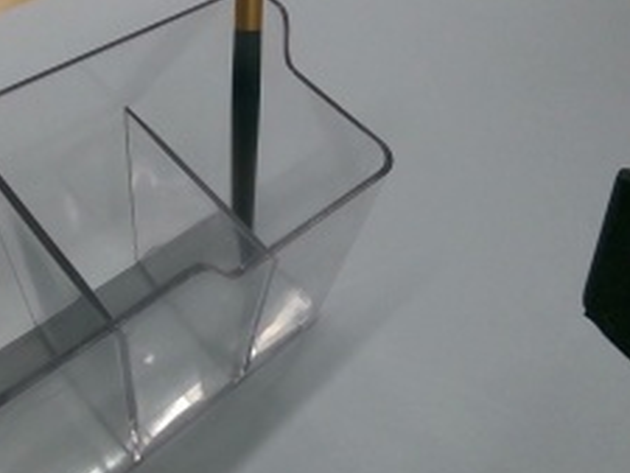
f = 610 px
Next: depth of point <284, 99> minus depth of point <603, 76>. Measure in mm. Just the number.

-167

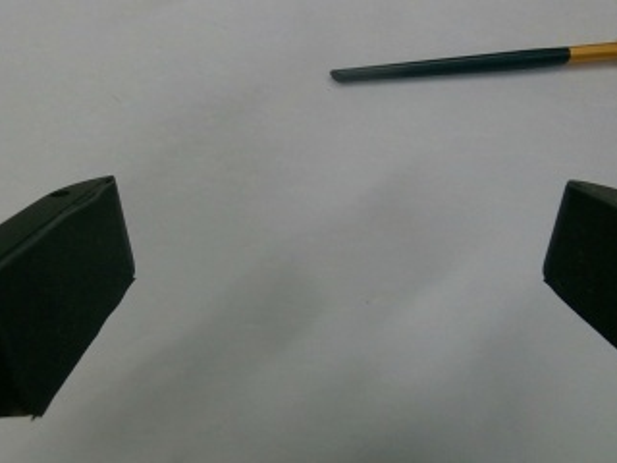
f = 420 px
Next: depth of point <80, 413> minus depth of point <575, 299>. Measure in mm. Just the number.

55

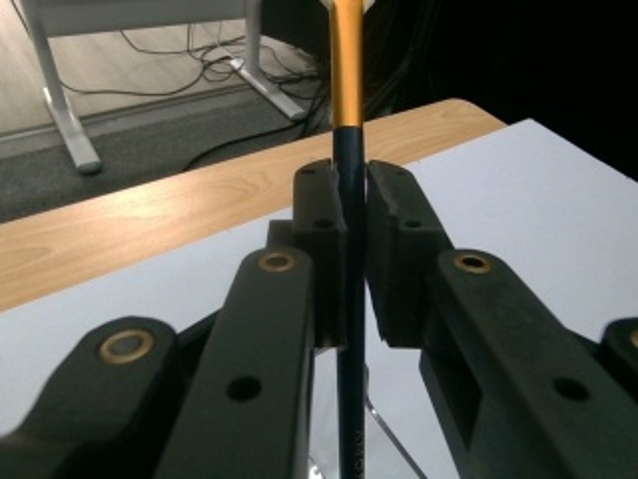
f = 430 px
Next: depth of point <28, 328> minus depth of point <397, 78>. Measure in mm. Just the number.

-1124

